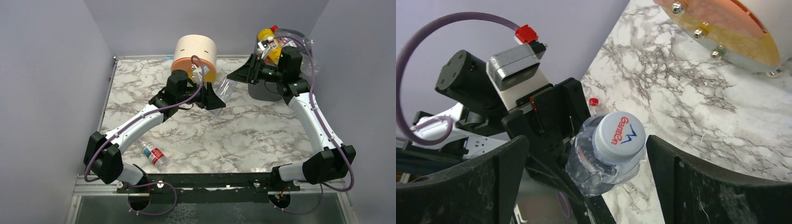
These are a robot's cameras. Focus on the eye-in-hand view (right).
In order to align with the white cap @ 618,135, should the arm translate left or right?
Answer:
My answer: right.
